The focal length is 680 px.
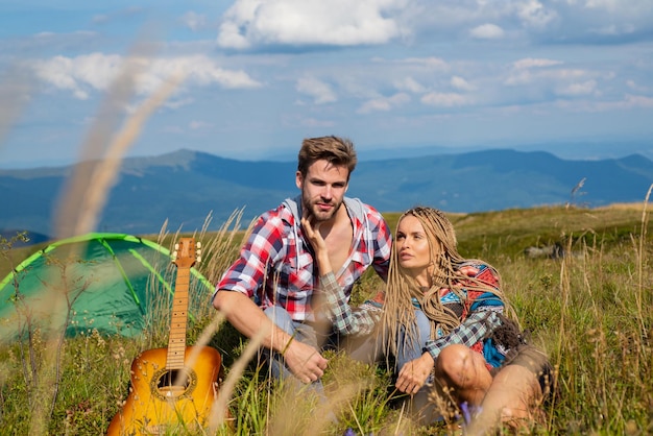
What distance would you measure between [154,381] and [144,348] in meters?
1.83

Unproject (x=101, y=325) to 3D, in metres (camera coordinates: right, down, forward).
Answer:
(-2.91, 1.40, 8.76)

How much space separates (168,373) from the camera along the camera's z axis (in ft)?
14.2

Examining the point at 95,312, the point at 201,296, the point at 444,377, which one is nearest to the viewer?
the point at 444,377

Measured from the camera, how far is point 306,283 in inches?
199

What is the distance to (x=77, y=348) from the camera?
6086 millimetres

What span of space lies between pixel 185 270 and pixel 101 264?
4718 mm

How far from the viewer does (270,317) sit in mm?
4566

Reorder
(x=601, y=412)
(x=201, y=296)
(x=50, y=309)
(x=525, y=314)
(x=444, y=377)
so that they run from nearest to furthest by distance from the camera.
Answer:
(x=50, y=309), (x=601, y=412), (x=444, y=377), (x=525, y=314), (x=201, y=296)

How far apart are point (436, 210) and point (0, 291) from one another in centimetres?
644

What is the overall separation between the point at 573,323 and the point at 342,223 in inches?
72.1

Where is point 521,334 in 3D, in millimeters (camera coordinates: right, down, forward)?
(1233, 737, 4285)

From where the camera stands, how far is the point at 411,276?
15.7 ft

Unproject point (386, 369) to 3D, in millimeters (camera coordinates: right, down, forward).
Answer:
(419, 1061, 4727)

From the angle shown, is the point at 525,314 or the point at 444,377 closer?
the point at 444,377

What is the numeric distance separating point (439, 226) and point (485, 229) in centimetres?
2399

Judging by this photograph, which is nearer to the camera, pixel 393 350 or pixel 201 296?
pixel 393 350

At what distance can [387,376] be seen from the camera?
4.52 m

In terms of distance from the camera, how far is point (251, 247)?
15.8 ft

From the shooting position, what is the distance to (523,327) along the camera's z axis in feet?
17.1

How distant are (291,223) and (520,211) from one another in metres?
34.1

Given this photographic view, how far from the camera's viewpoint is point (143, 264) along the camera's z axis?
29.8 ft

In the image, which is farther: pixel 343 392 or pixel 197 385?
pixel 197 385
